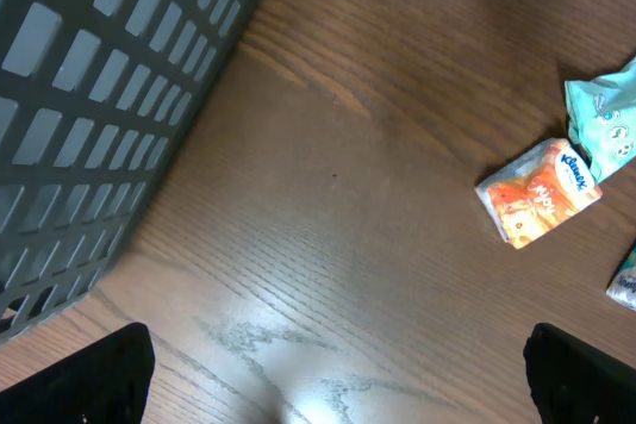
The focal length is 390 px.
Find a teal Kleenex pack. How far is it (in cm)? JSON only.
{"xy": [627, 106], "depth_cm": 26.5}
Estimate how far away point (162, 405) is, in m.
0.329
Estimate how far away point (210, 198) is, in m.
0.321
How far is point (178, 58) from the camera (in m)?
0.231
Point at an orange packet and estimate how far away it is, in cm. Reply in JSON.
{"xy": [540, 191], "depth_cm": 27.2}
